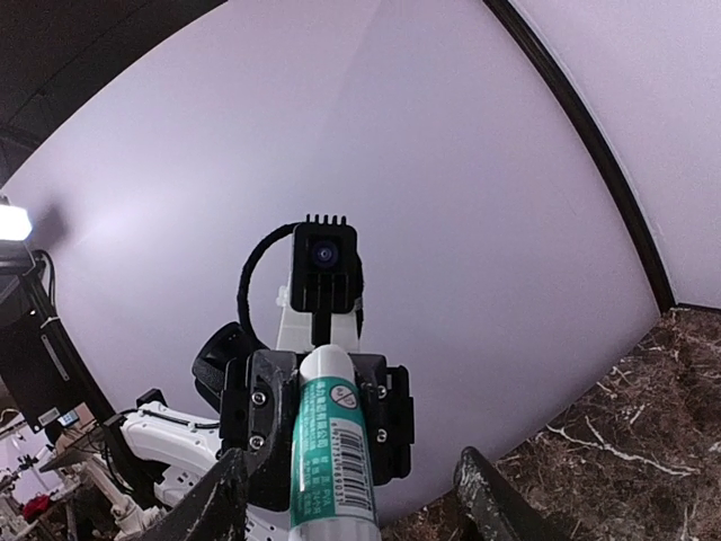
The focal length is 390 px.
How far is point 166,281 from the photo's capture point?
0.570 meters

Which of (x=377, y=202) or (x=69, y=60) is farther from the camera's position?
(x=69, y=60)

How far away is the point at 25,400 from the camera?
1.820 ft

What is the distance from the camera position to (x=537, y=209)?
1.959 ft

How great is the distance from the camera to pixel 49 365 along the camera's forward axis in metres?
0.616

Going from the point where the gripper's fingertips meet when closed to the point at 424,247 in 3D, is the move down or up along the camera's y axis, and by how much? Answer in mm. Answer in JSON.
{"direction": "up", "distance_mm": 89}

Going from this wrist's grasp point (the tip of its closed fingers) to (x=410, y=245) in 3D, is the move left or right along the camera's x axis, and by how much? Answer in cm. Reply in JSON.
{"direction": "right", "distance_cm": 9.2}

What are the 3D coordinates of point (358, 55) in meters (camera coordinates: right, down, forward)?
(0.014, -0.358, 0.575)

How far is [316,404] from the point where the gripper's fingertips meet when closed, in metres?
0.024

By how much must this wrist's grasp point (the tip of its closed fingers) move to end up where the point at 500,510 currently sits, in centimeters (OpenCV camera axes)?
(2.9, -0.5, -3.1)

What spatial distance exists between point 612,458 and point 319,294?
18.84 inches

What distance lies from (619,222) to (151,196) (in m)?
0.836

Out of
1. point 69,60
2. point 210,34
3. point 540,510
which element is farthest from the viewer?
point 69,60

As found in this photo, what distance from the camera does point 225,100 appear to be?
0.566 meters

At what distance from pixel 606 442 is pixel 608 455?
28 millimetres

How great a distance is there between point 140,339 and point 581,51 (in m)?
0.886

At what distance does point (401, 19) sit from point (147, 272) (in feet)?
2.004

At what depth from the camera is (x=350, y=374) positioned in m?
0.130

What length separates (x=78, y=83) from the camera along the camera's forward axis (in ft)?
7.132

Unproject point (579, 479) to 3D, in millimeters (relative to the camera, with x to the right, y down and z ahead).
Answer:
(309, 280, 405)

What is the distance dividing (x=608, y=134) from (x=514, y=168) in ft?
0.688

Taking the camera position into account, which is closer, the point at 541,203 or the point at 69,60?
the point at 541,203

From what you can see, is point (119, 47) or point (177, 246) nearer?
point (177, 246)

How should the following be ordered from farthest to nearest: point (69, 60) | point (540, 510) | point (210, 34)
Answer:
1. point (69, 60)
2. point (210, 34)
3. point (540, 510)

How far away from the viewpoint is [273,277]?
57.3cm

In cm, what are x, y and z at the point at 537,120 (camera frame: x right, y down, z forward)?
(33.3, -26.9, 59.6)

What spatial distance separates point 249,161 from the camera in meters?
0.571
